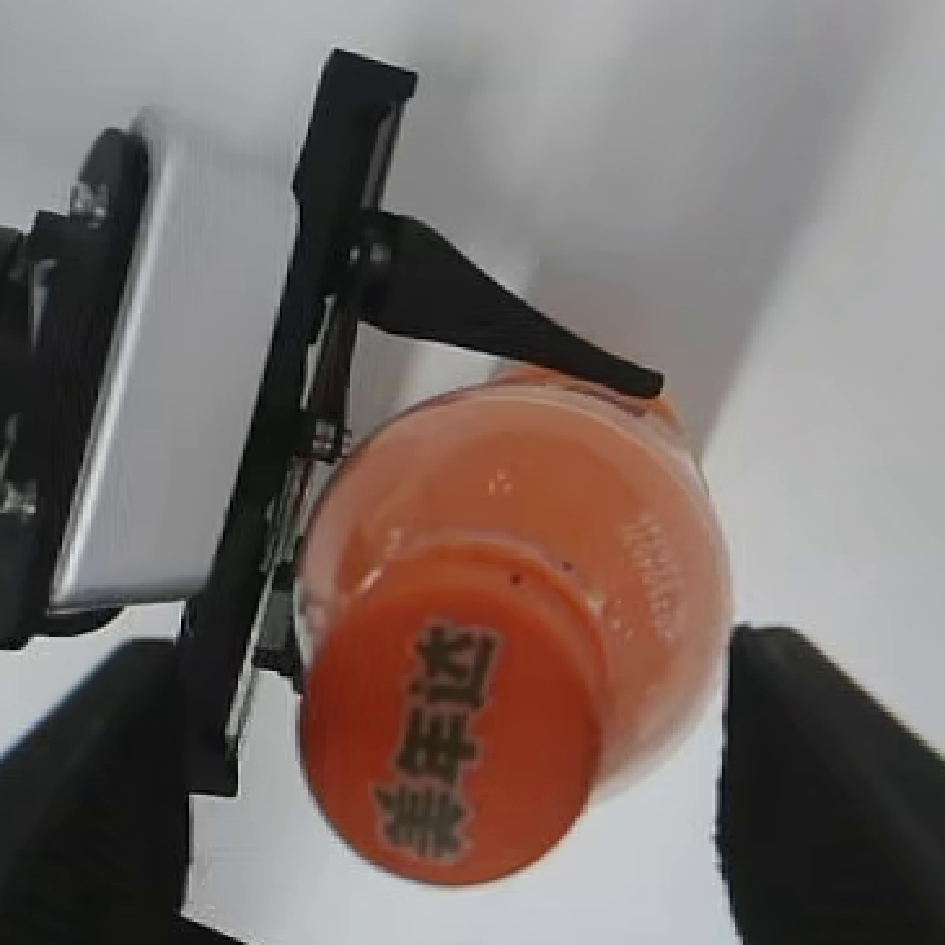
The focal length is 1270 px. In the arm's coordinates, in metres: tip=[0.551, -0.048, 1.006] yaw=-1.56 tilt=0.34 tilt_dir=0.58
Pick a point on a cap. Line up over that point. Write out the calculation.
Cap: at (454, 749)
Where the gripper would land: (457, 731)
Offset right in the picture: about 0.000 m
Offset up in the picture: about 0.000 m
Picture right, in the arm's axes = (cos(yaw), sin(yaw)) = (cos(-1.56), sin(-1.56)) = (0.011, -1.000)
Picture up, in the arm's axes = (-sin(yaw), cos(yaw)) = (1.000, 0.011)
Move = offset right * picture right + offset up * picture up = 0.000 * (0.011, -1.000) + 0.000 * (1.000, 0.011) = (0.000, 0.000) m
Target = tip + move = (0.551, -0.048) + (0.000, 0.000) = (0.551, -0.048) m
Length of the move = sqrt(0.000^2 + 0.000^2) = 0.000 m
Lined up to begin with (within 0.02 m)? 0.000 < 0.02, so yes
